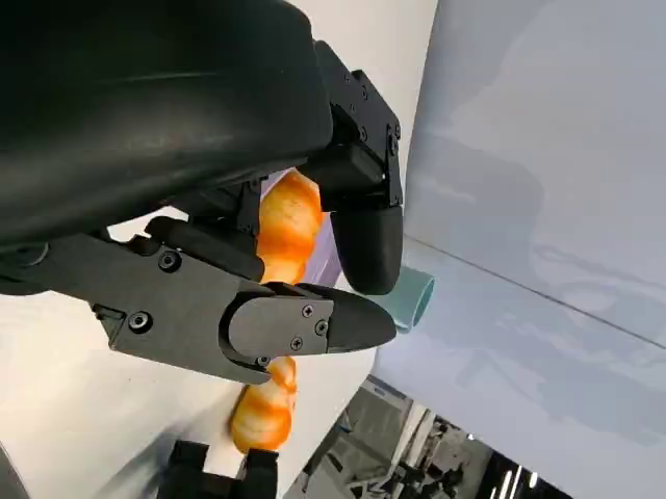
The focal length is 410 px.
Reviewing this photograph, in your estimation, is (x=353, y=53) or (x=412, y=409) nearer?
(x=353, y=53)

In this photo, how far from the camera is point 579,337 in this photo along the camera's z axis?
22.90 inches

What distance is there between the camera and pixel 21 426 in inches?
8.12

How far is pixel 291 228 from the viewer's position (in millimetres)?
292

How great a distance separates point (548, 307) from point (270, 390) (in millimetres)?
417

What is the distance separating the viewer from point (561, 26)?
0.428 meters

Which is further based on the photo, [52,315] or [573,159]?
[573,159]

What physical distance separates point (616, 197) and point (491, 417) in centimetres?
46.9

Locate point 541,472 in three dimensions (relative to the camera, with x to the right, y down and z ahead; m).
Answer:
(0.372, 0.408, 0.743)

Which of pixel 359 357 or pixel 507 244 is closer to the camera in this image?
pixel 507 244

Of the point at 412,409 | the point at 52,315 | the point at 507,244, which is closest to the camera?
the point at 52,315

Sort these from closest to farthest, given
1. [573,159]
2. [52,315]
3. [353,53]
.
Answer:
1. [52,315]
2. [353,53]
3. [573,159]

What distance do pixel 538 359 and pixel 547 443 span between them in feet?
0.591

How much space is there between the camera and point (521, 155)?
20.21 inches

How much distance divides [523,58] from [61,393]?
1.730 ft

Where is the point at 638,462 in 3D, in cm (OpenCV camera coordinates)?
(45.3, 32.1, 61.3)

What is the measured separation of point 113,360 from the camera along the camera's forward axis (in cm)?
24.5

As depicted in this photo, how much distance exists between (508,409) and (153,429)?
0.621 metres

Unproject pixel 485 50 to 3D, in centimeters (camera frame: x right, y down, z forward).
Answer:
(17.4, -23.9, 48.2)

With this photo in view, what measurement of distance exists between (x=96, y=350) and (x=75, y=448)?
0.221ft

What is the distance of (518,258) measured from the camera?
58.3 centimetres

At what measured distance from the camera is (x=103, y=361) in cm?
23.9

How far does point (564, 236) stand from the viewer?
530 millimetres
